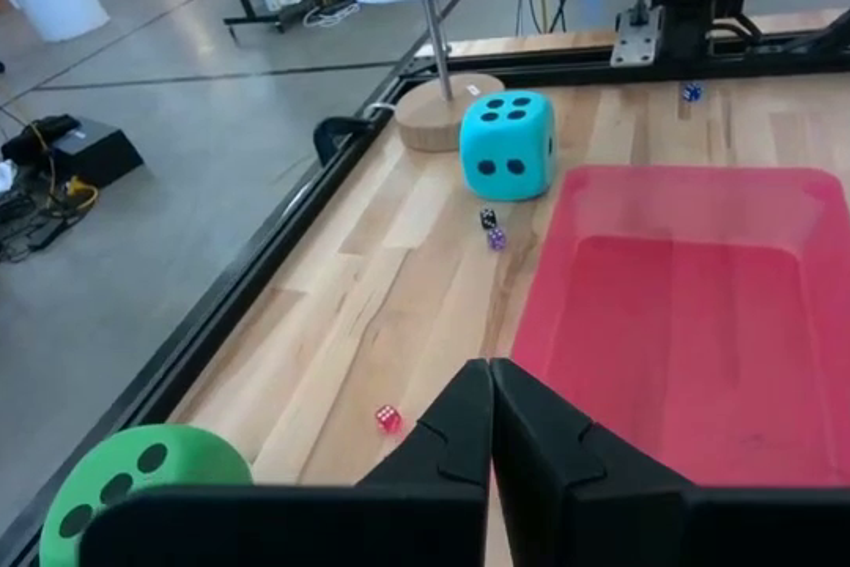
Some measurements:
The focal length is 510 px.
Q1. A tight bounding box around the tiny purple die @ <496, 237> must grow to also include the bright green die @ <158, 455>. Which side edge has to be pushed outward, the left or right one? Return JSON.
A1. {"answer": "left"}

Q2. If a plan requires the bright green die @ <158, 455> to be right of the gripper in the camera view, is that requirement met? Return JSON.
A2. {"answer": "no"}

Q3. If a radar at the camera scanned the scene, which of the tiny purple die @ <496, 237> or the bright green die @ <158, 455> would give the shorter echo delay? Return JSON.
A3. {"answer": "the bright green die"}

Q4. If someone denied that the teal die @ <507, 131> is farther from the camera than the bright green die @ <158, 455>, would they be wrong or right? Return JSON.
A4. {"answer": "wrong"}

